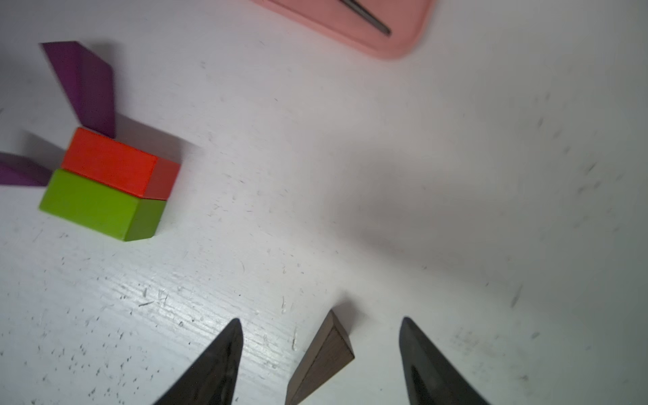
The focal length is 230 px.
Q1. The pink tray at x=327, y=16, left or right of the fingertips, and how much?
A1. The TCP must translate sideways to align with the pink tray, by 0.002 m to the right.

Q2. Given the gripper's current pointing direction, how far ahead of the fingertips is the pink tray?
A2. The remaining forward travel before the fingers are even with the pink tray is 0.183 m.

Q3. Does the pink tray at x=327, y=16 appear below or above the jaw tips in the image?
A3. The pink tray at x=327, y=16 appears above the jaw tips in the image.

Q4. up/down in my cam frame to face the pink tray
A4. In the wrist camera frame, the gripper points at the pink tray by going up.

